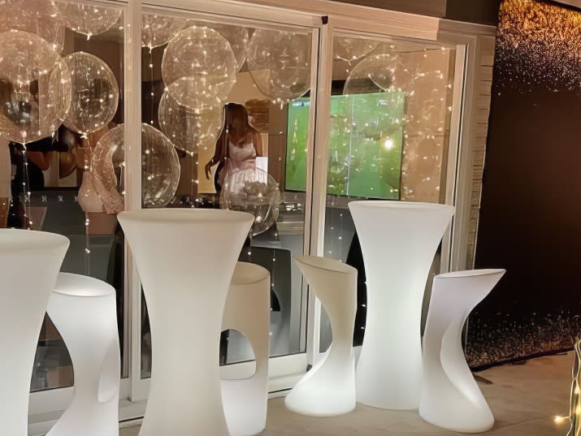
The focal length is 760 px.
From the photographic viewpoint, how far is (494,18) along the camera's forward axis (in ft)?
14.1

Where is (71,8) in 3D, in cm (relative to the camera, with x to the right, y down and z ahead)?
(-88, -84, 309)

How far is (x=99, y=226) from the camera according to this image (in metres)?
3.25

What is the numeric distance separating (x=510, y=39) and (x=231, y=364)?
7.44 feet

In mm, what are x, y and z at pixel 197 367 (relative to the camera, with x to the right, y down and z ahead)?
(-328, 529, 2659)

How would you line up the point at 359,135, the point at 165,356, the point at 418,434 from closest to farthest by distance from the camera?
the point at 165,356 → the point at 418,434 → the point at 359,135

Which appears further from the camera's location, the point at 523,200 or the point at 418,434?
the point at 523,200

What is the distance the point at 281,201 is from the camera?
384 centimetres

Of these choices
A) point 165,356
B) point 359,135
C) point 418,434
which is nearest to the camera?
point 165,356

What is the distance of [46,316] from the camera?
125 inches

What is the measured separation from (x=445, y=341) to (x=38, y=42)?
2106 millimetres

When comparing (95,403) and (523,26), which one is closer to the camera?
(95,403)

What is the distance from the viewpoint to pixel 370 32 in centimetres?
392

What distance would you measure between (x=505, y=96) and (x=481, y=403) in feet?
5.66

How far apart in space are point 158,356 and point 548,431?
5.88 feet

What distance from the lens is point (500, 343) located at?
4.39 m

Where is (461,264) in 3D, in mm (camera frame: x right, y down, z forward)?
(965, 266, 4372)

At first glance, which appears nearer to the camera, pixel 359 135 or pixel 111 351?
pixel 111 351

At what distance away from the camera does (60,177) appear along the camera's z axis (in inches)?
123

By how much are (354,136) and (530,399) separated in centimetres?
160

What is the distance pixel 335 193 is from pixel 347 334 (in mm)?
886

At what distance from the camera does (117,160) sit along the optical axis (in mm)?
3240

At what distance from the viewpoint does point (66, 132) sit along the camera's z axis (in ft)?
10.3
